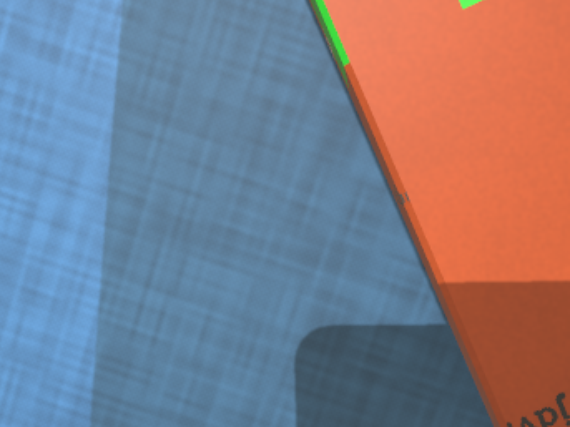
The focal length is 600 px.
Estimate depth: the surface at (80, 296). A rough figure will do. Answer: 11cm
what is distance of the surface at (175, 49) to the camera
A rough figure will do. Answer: 10cm
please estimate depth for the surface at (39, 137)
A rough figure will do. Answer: 11cm
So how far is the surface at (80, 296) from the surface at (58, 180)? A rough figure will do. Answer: 2cm
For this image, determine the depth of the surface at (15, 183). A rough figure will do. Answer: 11cm
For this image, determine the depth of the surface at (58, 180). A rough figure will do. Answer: 11cm
